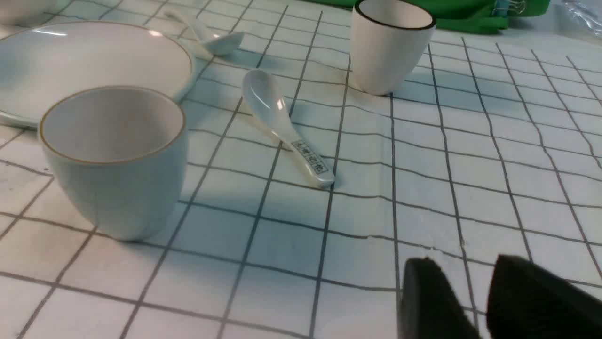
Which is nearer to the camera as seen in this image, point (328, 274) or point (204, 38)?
point (328, 274)

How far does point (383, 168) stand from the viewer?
347 millimetres

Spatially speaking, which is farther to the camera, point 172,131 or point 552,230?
point 552,230

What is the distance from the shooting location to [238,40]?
0.439 m

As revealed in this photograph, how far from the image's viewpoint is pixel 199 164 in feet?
1.058

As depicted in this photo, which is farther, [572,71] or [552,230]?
[572,71]

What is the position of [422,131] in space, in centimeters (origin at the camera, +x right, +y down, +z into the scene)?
(10.3, -4.2, 39.3)

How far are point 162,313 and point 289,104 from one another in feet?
0.747

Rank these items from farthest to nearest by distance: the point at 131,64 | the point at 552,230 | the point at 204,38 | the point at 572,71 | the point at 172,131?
the point at 572,71, the point at 204,38, the point at 131,64, the point at 552,230, the point at 172,131

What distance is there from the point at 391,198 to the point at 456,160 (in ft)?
0.274

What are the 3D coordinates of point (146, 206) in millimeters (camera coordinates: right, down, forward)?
(-90, 16, 236)

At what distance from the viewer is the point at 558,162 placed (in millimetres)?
383

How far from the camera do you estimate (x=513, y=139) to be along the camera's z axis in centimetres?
40.0

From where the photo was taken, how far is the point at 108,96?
251 mm

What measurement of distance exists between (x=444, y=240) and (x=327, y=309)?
10.3 cm

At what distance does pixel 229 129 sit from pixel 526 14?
0.482 metres

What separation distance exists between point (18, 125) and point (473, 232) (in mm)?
349

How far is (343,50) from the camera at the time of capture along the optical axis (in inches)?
19.50

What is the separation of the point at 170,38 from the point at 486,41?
402 millimetres

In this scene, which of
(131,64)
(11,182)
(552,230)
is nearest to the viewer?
(11,182)

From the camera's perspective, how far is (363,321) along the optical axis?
243 millimetres

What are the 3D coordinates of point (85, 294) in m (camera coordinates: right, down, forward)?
(-0.122, 0.064, 0.234)

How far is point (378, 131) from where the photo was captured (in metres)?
0.383
